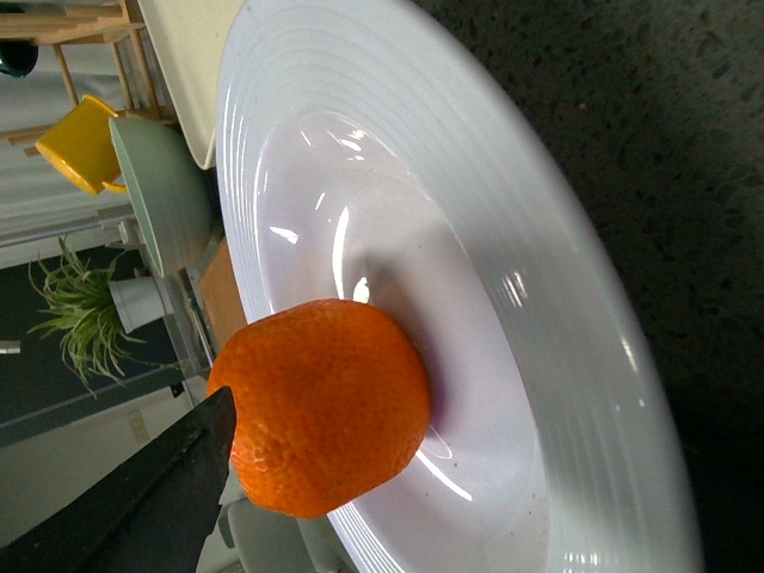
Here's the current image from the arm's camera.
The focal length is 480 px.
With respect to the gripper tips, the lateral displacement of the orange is 25 mm to the left.
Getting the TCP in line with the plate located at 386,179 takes 7 mm to the left and 28 mm up.
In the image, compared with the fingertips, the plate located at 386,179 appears higher.
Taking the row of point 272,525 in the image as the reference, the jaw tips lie above it.
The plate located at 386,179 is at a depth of 140 mm.
